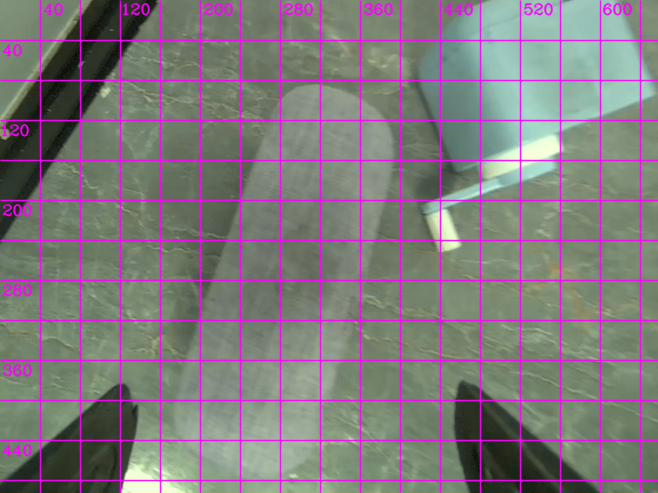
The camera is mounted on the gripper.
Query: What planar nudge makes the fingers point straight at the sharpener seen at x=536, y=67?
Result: right by 10.3 centimeters / up by 7.0 centimeters
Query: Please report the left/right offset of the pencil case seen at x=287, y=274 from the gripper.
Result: left by 0.4 centimeters
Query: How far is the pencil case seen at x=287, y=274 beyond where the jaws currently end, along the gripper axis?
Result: 5.0 centimeters
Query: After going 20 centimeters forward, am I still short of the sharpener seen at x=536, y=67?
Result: no
